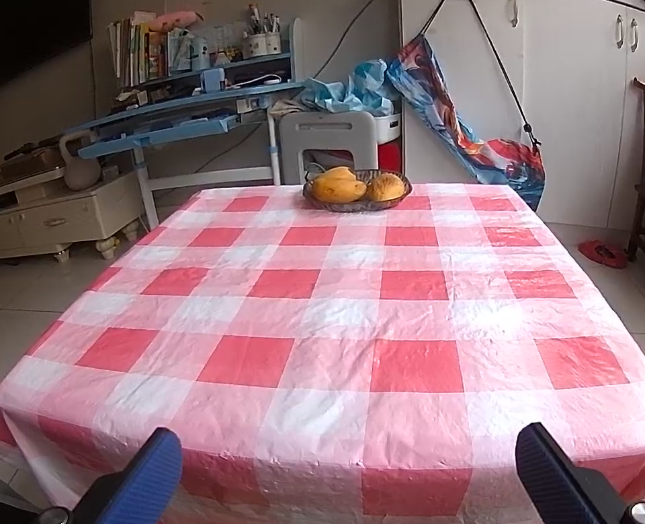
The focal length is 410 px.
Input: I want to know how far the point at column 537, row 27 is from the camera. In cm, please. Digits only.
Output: 105
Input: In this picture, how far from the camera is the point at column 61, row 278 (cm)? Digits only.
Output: 148
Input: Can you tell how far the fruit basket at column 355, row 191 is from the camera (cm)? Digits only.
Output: 53
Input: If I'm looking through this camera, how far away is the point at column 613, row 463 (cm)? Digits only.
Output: 16
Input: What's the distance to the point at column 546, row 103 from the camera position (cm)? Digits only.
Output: 115
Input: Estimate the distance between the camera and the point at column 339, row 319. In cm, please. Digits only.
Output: 30
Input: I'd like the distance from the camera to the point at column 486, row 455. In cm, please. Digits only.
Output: 18
